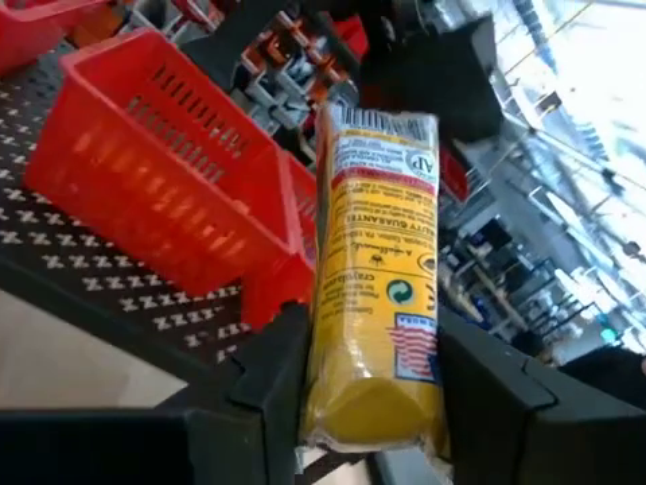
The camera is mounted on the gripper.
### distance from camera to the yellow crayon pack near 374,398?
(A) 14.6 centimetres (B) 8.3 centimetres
B

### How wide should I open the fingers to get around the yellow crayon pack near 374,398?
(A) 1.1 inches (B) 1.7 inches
A

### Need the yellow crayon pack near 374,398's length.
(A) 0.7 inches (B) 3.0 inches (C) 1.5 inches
B

